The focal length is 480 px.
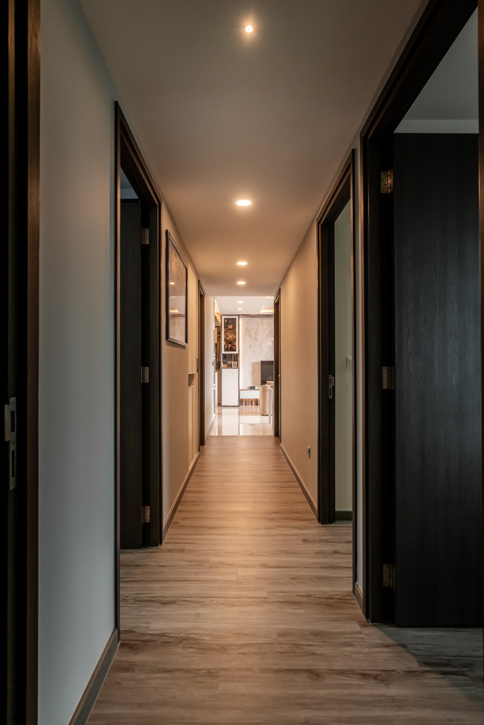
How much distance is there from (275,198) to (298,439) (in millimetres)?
2450

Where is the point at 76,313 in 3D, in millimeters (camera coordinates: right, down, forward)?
(-515, -152, 1499)

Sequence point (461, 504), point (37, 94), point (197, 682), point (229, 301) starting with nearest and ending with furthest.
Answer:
point (37, 94) → point (197, 682) → point (461, 504) → point (229, 301)

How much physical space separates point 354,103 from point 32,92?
148 centimetres

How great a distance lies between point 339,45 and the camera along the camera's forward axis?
1.71 m

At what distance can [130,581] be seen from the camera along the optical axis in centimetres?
256

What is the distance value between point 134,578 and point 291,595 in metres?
0.84

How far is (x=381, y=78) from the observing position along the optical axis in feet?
6.28

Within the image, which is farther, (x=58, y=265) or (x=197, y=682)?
(x=197, y=682)

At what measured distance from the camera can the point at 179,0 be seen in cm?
148

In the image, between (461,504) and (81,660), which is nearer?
(81,660)

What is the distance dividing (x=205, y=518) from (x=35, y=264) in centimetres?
288

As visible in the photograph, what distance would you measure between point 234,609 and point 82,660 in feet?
2.91

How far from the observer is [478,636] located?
203 cm

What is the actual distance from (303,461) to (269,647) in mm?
2631

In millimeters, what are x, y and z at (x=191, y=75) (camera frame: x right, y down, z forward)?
(-197, -1116, 1875)

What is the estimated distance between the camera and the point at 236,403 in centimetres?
1302

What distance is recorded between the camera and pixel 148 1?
1.49 meters

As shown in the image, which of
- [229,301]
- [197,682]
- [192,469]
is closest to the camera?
[197,682]

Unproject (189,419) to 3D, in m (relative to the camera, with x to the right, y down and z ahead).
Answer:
(-0.55, 0.60, 5.09)

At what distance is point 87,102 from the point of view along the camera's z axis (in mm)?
1621

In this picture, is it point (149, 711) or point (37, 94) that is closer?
point (37, 94)

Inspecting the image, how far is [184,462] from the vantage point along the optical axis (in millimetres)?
4555
